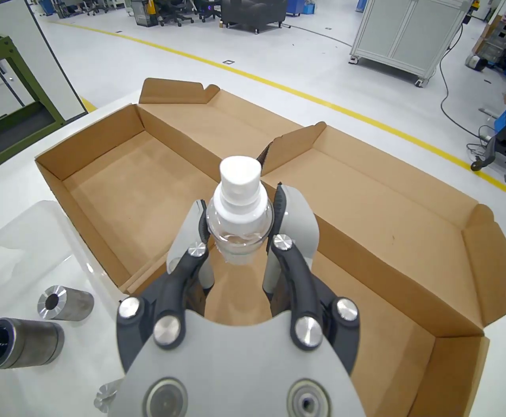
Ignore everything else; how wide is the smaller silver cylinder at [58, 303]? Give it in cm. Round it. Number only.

4

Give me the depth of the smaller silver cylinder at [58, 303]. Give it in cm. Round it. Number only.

21

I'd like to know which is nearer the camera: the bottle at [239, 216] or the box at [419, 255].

bottle

